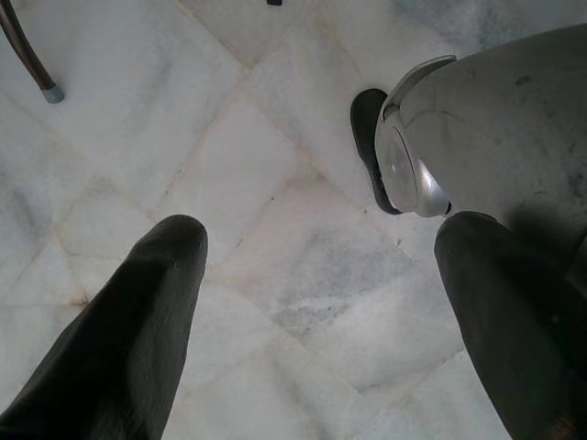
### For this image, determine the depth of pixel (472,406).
Roughly 656 mm.

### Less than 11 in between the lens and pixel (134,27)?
Nope

